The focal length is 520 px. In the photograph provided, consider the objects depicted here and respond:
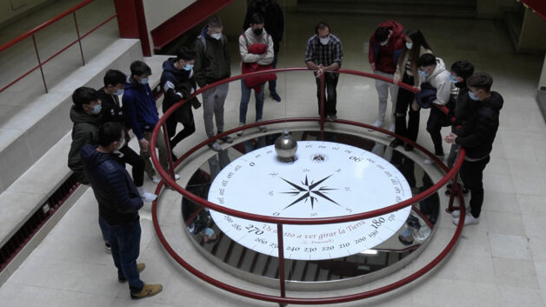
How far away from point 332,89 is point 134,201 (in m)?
4.06

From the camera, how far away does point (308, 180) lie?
6.46 metres

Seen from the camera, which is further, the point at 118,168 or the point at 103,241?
the point at 103,241

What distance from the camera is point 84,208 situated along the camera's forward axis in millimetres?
6339

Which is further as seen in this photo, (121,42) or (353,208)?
(121,42)

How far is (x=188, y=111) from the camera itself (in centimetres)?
676

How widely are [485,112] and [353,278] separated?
2.09 metres

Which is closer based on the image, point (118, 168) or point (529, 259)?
point (118, 168)

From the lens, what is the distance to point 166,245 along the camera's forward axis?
5.55 m

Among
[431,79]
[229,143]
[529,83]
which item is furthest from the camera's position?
[529,83]

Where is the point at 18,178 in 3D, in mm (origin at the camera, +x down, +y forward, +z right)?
(307, 6427, -3083)

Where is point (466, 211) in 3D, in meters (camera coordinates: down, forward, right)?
(0.67, 5.96, 2.22)

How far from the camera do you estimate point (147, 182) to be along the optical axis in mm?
6749

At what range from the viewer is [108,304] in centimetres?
503

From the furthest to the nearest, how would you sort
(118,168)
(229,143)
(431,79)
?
(229,143) > (431,79) > (118,168)

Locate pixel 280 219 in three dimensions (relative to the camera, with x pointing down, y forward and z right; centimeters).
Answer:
(55, 435, 6)

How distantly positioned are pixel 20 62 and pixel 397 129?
20.2ft

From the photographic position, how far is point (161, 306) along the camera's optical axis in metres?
5.00

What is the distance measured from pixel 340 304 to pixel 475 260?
61.4 inches

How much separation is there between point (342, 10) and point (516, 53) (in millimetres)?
4161

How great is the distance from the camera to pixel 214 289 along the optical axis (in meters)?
5.19

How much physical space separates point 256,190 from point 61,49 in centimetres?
512

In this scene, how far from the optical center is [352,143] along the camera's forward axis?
289 inches
